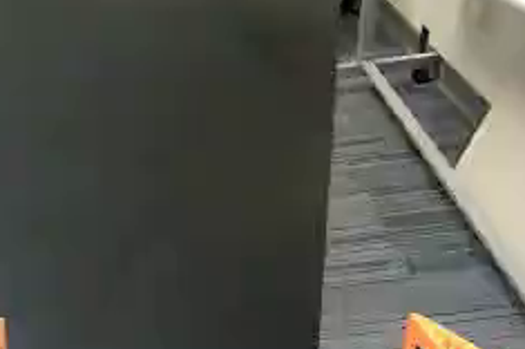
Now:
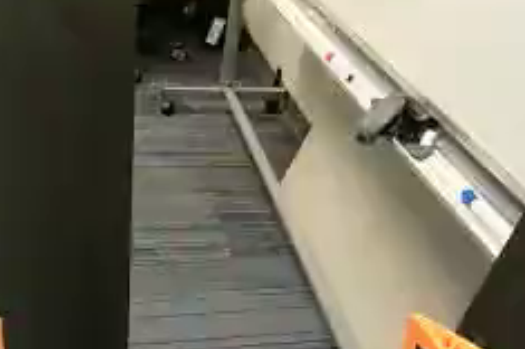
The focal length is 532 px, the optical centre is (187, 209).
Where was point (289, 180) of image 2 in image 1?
[467, 170]
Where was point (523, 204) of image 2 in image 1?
out of view
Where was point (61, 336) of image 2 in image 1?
out of view
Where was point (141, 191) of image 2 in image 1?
hidden
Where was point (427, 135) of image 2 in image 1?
out of view
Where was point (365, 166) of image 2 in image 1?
out of view
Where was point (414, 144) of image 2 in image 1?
out of view
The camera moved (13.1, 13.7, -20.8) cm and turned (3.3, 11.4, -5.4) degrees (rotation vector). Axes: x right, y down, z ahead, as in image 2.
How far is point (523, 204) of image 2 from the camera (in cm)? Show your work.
Match in image 1: out of view, so can't triangulate
Depth by eye ~ 70.1 cm
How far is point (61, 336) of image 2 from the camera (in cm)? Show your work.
Match in image 1: out of view, so can't triangulate
Depth by eye ~ 96.7 cm
